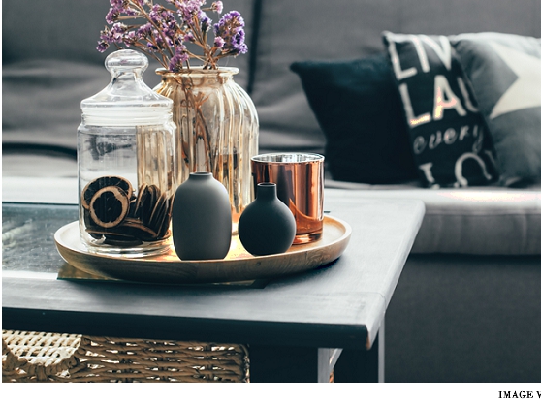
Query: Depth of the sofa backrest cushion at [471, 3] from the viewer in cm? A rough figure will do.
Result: 253 centimeters
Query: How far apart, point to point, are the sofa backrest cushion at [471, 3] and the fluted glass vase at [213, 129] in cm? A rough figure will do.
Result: 129 centimeters
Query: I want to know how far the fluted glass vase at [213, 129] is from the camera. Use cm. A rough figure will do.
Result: 137 centimeters
